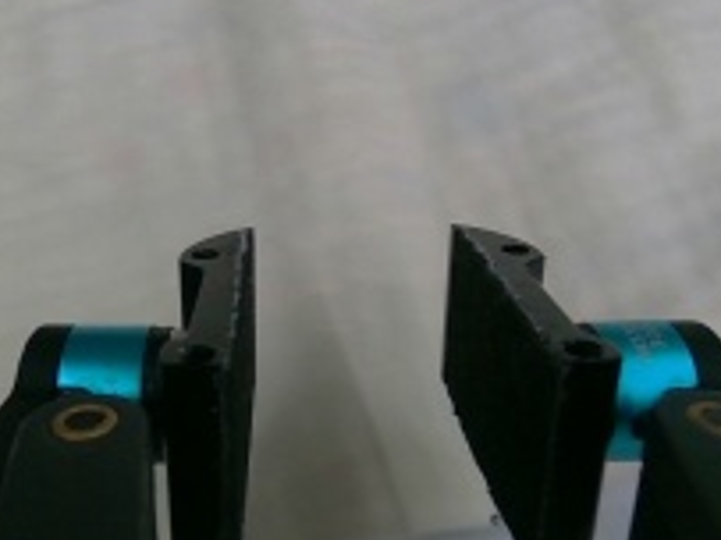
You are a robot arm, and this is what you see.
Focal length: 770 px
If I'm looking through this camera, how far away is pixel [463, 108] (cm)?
Roughly 15.7 cm.
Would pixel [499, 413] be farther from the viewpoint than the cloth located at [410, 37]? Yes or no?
No.
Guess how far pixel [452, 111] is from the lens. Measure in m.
Roughly 0.156 m.
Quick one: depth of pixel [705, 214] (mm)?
Roughly 144 mm.
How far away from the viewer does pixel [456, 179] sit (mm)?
Roughly 149 mm.
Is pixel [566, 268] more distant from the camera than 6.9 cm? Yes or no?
Yes.
